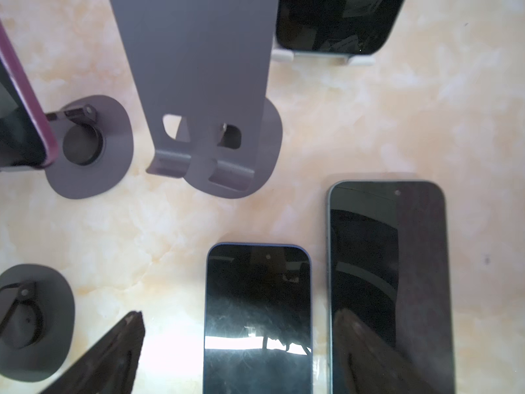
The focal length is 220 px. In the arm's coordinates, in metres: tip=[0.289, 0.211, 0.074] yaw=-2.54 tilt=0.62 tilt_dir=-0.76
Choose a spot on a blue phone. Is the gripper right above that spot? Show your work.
Blue phone: pixel (258, 317)
Going straight down, the gripper lands at: (247, 289)
Error right in the picture ≈ 0.008 m
Error up in the picture ≈ -0.017 m
Picture right, in the arm's axes = (cos(yaw), sin(yaw)) = (cos(-2.54), sin(-2.54)) = (-0.824, -0.566)
Picture up, in the arm's axes = (-sin(yaw), cos(yaw)) = (0.566, -0.824)
Move = error right × picture right + error up × picture up = 0.008 × (-0.824, -0.566) + (-0.017) × (0.566, -0.824) = (-0.016, 0.009) m
Target = tip + move = (0.289, 0.211) + (-0.016, 0.009) = (0.273, 0.220) m
Length of the move = √((-0.016)² + 0.009²) = 0.018 m
Lined up (within 0.02 m)? 0.018 < 0.02, so yes
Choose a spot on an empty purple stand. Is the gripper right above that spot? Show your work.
Empty purple stand: pixel (203, 86)
Going straight down, the gripper lands at: (247, 289)
Error right in the picture ≈ -0.010 m
Error up in the picture ≈ 0.092 m
Picture right, in the arm's axes = (cos(yaw), sin(yaw)) = (cos(-2.54), sin(-2.54)) = (-0.824, -0.566)
Picture up, in the arm's axes = (-sin(yaw), cos(yaw)) = (0.566, -0.824)
Move = error right × picture right + error up × picture up = -0.010 × (-0.824, -0.566) + 0.092 × (0.566, -0.824) = (0.060, -0.070) m
Target = tip + move = (0.289, 0.211) + (0.060, -0.070) = (0.349, 0.141) m
Length of the move = √(0.060² + (-0.070)²) = 0.092 m
Lined up (within 0.02 m)? 0.092 ≥ 0.02, so no
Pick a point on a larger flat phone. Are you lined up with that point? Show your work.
Larger flat phone: pixel (387, 273)
Going straight down, the gripper lands at: (247, 289)
Error right in the picture ≈ 0.090 m
Error up in the picture ≈ 0.011 m
Picture right, in the arm's axes = (cos(yaw), sin(yaw)) = (cos(-2.54), sin(-2.54)) = (-0.824, -0.566)
Picture up, in the arm's axes = (-sin(yaw), cos(yaw)) = (0.566, -0.824)
Move = error right × picture right + error up × picture up = 0.090 × (-0.824, -0.566) + 0.011 × (0.566, -0.824) = (-0.068, -0.060) m
Target = tip + move = (0.289, 0.211) + (-0.068, -0.060) = (0.221, 0.151) m
Length of the move = √((-0.068)² + (-0.060)²) = 0.091 m
Lined up (within 0.02 m)? 0.091 ≥ 0.02, so no
